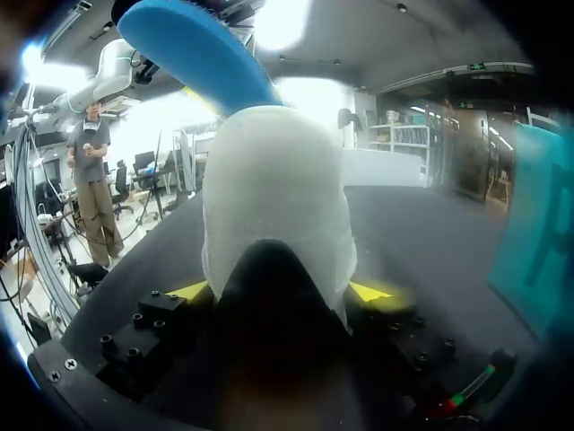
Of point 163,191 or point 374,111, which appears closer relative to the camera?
point 163,191

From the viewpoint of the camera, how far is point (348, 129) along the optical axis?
4.336 metres

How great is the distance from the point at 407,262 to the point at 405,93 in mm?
5389

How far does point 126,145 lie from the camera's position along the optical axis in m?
3.484

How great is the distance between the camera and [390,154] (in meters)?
0.445

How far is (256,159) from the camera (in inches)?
2.87

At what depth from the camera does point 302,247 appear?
79mm

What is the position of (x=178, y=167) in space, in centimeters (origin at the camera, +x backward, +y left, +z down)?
(-202.2, 125.9, -61.9)

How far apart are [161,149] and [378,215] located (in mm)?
4950

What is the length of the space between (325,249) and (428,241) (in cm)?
19.3

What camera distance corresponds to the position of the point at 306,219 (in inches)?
3.09

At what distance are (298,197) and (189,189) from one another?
2351 mm

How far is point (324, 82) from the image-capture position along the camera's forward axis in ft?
12.447

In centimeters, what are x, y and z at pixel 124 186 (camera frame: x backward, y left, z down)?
(-283.4, 318.0, -64.3)

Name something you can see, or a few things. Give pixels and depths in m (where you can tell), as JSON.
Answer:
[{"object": "shoe", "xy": [273, 206], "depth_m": 0.076}, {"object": "insole", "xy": [196, 54]}]

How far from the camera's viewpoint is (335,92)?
3.931 m

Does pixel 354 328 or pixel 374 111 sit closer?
pixel 354 328
